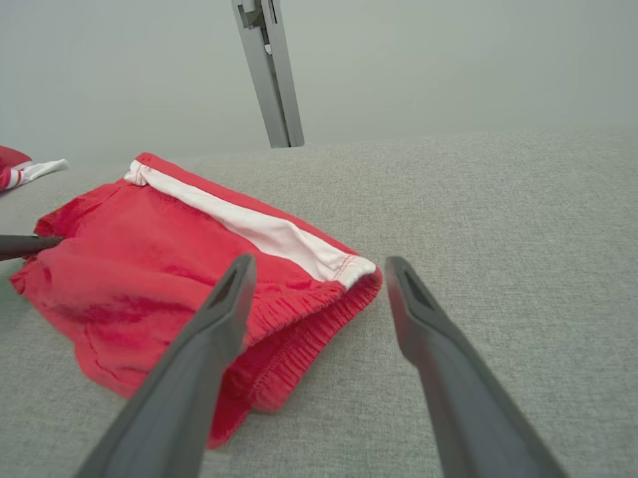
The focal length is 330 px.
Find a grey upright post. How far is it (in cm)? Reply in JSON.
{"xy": [272, 72], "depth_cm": 64.1}
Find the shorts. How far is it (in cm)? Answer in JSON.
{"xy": [163, 265], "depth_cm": 23.1}
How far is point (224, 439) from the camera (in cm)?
15.3
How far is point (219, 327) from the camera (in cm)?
7.9
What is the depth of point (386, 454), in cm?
14.0
